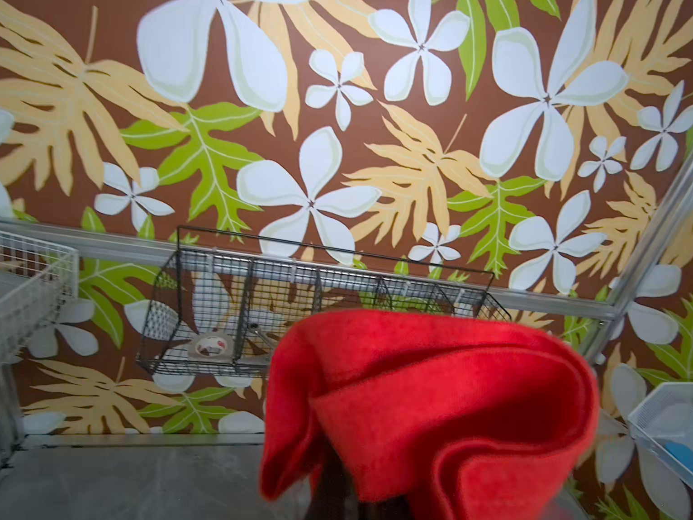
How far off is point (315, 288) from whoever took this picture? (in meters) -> Approximately 0.551 meters.
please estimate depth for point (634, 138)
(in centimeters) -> Its depth is about 53.8 centimeters.
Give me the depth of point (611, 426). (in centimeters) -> I'd estimate 68.7 centimeters.
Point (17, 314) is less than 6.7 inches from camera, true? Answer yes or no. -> No.
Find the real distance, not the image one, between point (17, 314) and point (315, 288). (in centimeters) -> That's roughly 37.3 centimeters.
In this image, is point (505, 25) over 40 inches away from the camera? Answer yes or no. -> No.
